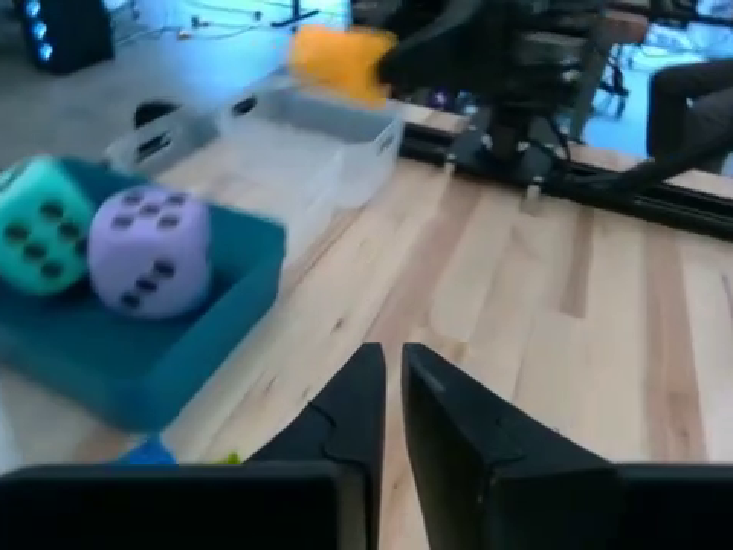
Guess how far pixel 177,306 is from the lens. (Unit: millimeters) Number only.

385

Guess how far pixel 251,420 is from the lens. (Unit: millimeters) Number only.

335

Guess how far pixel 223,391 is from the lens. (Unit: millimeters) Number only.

351

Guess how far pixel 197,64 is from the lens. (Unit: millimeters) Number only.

3423

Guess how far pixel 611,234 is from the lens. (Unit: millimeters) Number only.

560

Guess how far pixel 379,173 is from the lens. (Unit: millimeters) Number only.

562

